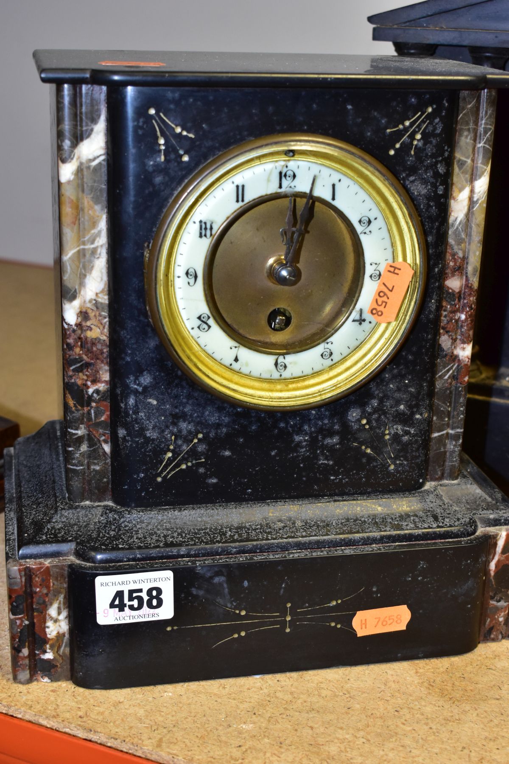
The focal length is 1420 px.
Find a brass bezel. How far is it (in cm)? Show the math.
Position in the image: (347, 364)
Edge pixels: (196, 380), (381, 165)
Span in pixels = sqrt((381 - 196)^2 + (380 - 165)^2) = 284 px
Physical span ≈ 13.5 cm
Distance from the camera = focal length * physical span / span in pixels = 1420 * 13.5 / 284 = 67.5 cm
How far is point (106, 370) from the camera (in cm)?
68.7
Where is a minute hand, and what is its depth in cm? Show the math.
Position in the image: (300, 225)
Edge pixels: (288, 264), (315, 175)
Span in pixels = sqrt((315 - 288)^2 + (264 - 175)^2) = 93 px
Physical span ≈ 4.4 cm
Distance from the camera = focal length * physical span / span in pixels = 1420 * 4.4 / 93 = 67.2 cm
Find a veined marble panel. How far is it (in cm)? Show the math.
Position in the image: (84, 286)
Edge pixels: (81, 88), (87, 500)
Span in pixels = sqrt((87 - 81)^2 + (500 - 88)^2) = 412 px
Physical span ≈ 19.6 cm
Distance from the camera = focal length * physical span / span in pixels = 1420 * 19.6 / 412 = 67.6 cm
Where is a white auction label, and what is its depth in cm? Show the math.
Position in the image: (134, 597)
Edge pixels: (95, 602), (172, 592)
Span in pixels = sqrt((172 - 95)^2 + (602 - 592)^2) = 78 px
Physical span ≈ 3.7 cm
Distance from the camera = focal length * physical span / span in pixels = 1420 * 3.7 / 78 = 67.4 cm
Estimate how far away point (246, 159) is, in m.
0.65
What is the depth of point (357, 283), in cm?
69.0
